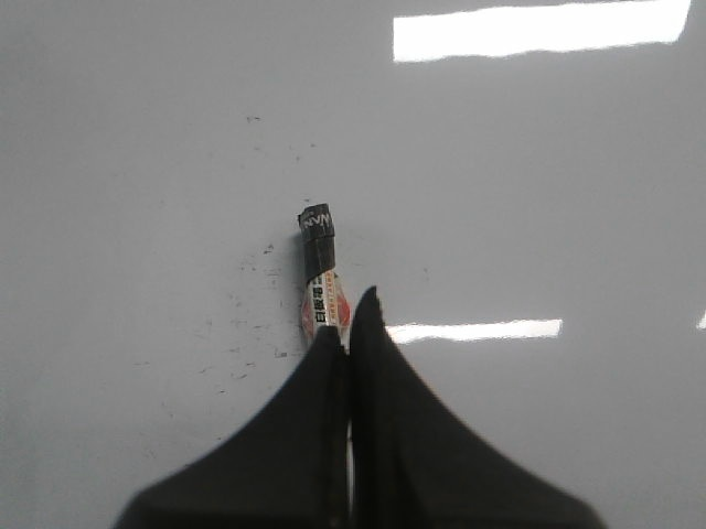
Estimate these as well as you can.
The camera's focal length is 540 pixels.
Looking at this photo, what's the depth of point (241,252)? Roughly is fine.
Maybe 14in.
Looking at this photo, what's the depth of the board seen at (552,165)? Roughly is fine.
Maybe 14in.
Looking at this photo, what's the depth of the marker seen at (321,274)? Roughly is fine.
Maybe 12in.
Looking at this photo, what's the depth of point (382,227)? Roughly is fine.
Maybe 14in.
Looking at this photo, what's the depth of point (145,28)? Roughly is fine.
Maybe 15in.
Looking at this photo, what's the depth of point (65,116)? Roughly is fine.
Maybe 15in.
